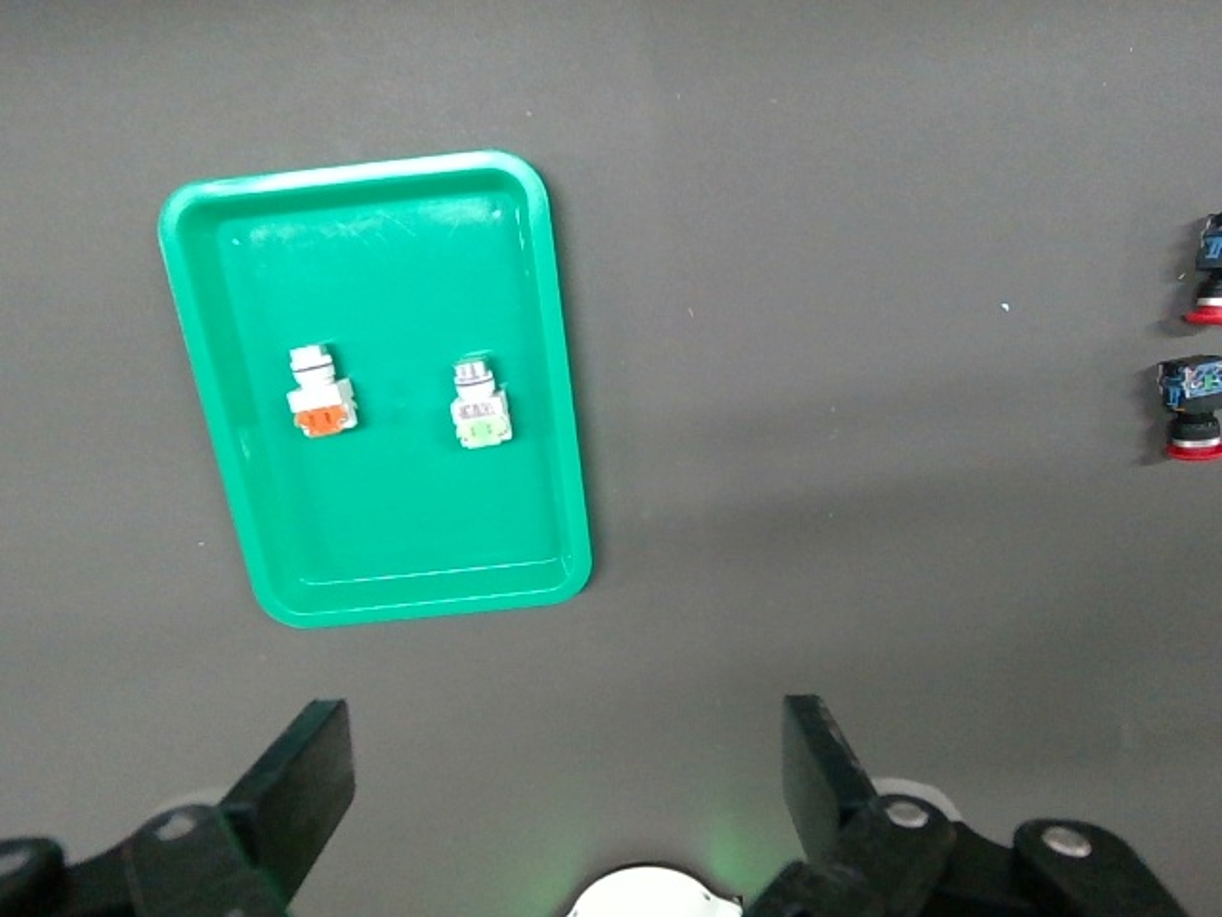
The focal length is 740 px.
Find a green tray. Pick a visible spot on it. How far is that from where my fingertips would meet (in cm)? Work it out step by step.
Where the fingertips would meet: pixel (570, 746), depth ≈ 16.4 cm
Green tray: pixel (409, 266), depth ≈ 52.9 cm
Ahead = object depth - fingertip depth = 52.9 - 16.4 = 36.5 cm
Right of the fingertips ≈ -13.8 cm
Down from the fingertips ≈ -20.6 cm
Distance = sqrt(ahead^2 + right^2 + down^2) = sqrt(36.5^2 + (-13.8)^2 + (-20.6)^2) = 44.1 cm
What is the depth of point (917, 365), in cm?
55.8
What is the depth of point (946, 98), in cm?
50.3
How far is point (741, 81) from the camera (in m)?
0.498
